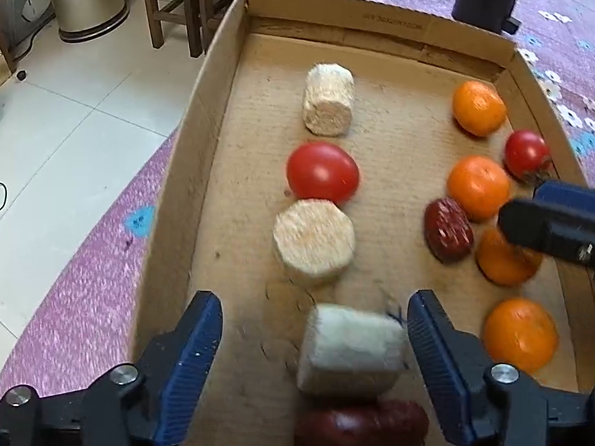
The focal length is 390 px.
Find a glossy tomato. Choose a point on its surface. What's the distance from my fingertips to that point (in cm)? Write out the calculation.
Where the fingertips would meet: pixel (313, 299), depth: about 13.1 cm
Glossy tomato: pixel (322, 172), depth: about 16.0 cm
Ahead = object depth - fingertip depth = 16.0 - 13.1 = 2.9 cm
Right of the fingertips: about 0.4 cm
Down from the fingertips: about -4.6 cm
Straight-line distance = sqrt(ahead^2 + right^2 + down^2) = sqrt(2.9^2 + 0.4^2 + (-4.6)^2) = 5.5 cm
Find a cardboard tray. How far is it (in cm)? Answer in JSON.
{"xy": [183, 139], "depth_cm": 15.0}
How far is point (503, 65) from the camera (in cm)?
25.7
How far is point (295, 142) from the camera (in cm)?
20.0
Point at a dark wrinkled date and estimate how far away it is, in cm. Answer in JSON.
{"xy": [361, 433], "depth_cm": 10.5}
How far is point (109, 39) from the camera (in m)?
1.486
